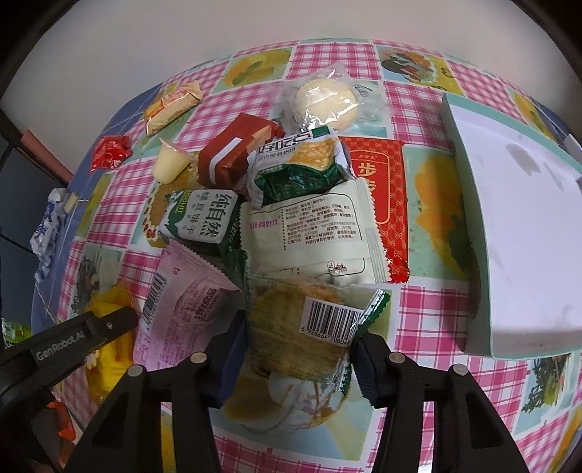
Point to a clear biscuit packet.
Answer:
[294,327]

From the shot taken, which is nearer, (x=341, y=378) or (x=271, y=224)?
(x=341, y=378)

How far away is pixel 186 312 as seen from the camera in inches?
4.51

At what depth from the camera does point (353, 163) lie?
14.8 cm

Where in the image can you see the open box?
(516, 233)

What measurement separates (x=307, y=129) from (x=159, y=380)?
190 millimetres

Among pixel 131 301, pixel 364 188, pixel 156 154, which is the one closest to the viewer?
pixel 364 188

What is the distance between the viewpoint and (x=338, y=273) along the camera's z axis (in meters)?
0.11

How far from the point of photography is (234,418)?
0.12 metres

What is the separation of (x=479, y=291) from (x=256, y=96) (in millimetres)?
296

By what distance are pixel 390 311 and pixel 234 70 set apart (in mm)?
399

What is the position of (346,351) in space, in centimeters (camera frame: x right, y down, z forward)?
(2.3, 4.3, 9.1)

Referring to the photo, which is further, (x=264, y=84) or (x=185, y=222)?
(x=264, y=84)

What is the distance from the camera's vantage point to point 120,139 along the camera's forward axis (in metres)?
0.24

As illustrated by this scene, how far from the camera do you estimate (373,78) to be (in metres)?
0.20

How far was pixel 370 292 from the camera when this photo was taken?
93 millimetres

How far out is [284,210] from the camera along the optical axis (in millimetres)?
133

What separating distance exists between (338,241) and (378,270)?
0.03 m

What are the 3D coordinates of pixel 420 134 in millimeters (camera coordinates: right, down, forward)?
(116, -112, 161)
